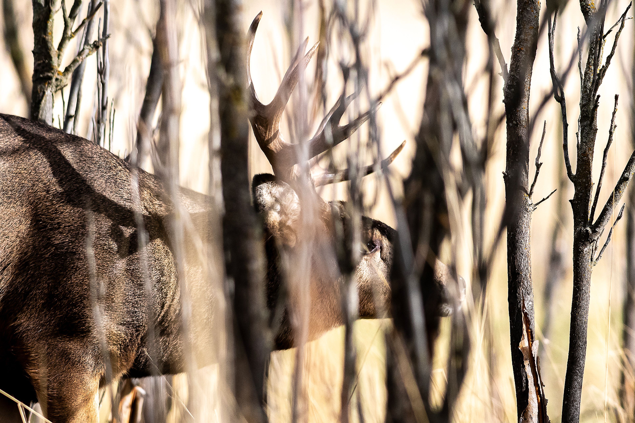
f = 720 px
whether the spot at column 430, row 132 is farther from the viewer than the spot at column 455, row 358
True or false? True.
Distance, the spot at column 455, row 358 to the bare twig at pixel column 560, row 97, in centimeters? 48.0 centimeters.
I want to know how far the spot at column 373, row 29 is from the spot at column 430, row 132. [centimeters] 23.0 centimeters.
